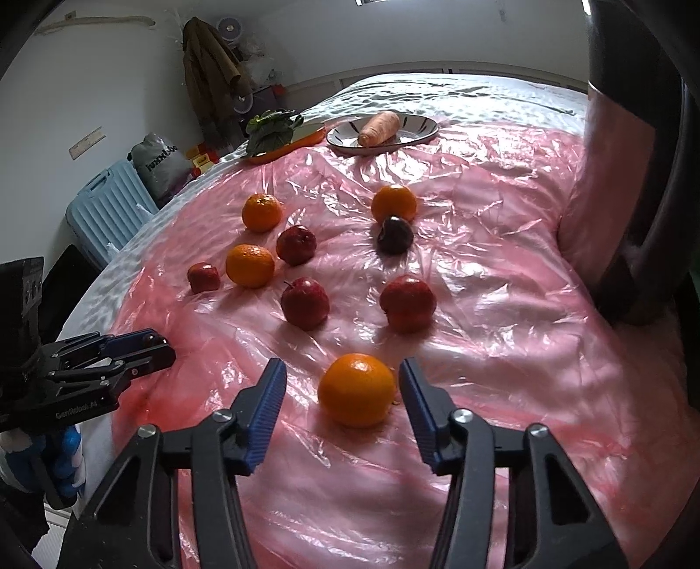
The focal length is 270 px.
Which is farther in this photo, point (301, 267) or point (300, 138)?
point (300, 138)

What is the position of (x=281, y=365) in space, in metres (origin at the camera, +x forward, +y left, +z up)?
(0.115, 0.027, -0.032)

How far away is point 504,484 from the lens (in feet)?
0.263

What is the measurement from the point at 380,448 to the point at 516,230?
0.197m

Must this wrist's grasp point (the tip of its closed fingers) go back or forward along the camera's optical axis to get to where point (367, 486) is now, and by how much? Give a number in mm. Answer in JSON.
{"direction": "back", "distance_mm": 34}

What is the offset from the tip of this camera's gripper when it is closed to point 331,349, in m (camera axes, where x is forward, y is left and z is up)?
(0.031, 0.008, 0.002)

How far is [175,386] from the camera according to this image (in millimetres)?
155

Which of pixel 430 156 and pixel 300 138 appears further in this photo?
pixel 300 138

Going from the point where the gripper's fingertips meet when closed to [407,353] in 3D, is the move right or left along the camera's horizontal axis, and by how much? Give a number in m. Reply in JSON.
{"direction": "right", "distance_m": 0.035}

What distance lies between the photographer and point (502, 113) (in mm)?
385

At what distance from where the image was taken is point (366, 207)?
257mm

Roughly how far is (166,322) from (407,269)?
22.0 centimetres

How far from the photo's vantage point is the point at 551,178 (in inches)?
8.67

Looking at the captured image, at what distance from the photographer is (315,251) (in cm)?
23.3

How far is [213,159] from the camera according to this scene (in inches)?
63.80

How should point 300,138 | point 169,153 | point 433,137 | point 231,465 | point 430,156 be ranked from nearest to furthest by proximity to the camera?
point 231,465 → point 430,156 → point 433,137 → point 300,138 → point 169,153

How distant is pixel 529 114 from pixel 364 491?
2.173 ft

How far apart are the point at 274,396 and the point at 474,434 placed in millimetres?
76

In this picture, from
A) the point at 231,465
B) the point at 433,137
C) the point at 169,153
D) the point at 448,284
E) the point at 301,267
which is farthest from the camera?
the point at 169,153

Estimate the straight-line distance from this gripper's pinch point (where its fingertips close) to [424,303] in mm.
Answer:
58

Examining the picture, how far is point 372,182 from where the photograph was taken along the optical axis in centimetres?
27.9

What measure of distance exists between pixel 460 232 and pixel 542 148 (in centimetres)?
25.0

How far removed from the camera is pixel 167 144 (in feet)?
3.702

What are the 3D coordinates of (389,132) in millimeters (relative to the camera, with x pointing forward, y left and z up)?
(369, -73, 254)

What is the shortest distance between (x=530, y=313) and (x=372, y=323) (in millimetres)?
103

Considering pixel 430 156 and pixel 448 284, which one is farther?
pixel 430 156

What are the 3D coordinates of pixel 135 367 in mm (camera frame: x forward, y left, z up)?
(144, 146, -52)
